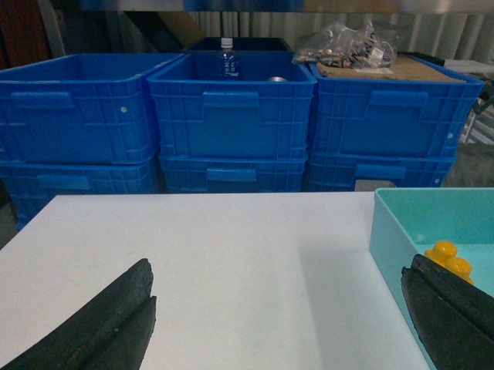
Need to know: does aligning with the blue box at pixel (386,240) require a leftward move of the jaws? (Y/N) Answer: N.
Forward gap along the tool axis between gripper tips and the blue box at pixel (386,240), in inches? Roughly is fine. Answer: 10 inches.
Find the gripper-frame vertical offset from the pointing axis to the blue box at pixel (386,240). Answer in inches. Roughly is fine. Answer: Down: 8 inches.
